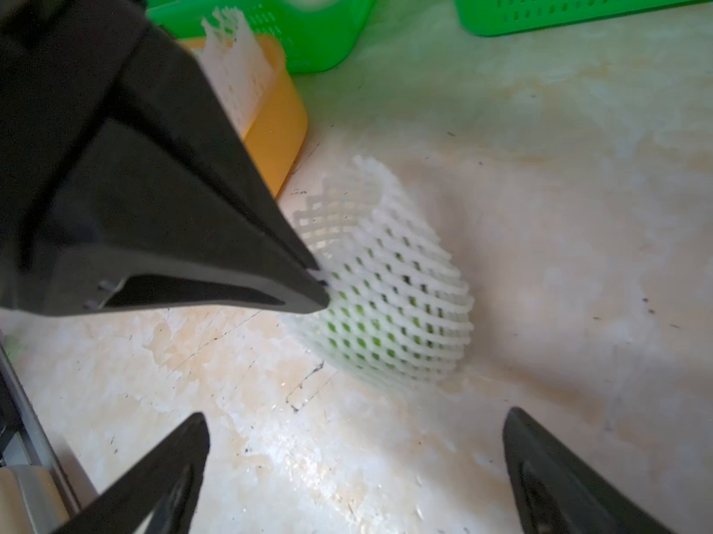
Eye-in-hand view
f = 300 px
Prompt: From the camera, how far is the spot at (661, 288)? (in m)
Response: 0.152 meters.

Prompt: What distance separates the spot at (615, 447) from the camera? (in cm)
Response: 13.9 centimeters.

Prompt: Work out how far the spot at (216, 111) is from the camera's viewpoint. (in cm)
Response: 6.7 centimeters.

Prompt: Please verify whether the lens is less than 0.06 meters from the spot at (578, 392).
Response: No.

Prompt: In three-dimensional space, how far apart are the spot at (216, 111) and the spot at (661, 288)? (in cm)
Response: 20.7 centimeters.

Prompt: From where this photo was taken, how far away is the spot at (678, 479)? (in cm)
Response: 13.0 centimeters.

